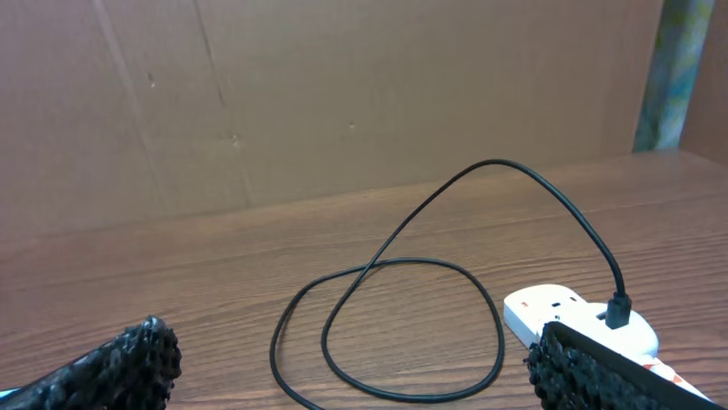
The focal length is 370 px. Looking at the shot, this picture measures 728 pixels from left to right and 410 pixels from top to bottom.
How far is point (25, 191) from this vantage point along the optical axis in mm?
623

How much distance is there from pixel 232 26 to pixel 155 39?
0.116 meters

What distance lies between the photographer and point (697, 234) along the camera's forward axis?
40.8 cm

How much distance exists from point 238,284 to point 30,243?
47.2 centimetres

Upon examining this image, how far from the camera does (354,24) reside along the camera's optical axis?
0.538 metres

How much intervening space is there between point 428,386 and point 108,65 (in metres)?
0.615

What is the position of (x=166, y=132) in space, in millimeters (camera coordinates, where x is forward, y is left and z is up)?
(592, 313, 114)

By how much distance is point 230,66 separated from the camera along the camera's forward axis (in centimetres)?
55.6

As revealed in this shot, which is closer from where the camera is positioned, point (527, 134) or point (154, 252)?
point (154, 252)

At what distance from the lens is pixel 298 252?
19.20 inches

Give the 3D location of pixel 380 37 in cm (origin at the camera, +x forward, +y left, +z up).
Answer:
(54.5, -3.0, 24.7)

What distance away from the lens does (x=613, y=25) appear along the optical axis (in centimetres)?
54.9

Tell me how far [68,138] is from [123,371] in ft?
2.238

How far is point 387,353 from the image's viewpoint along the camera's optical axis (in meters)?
0.317

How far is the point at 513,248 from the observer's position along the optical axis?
43.1cm

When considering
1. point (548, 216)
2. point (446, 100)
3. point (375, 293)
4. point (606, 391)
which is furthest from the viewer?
point (446, 100)

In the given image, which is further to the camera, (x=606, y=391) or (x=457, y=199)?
(x=457, y=199)
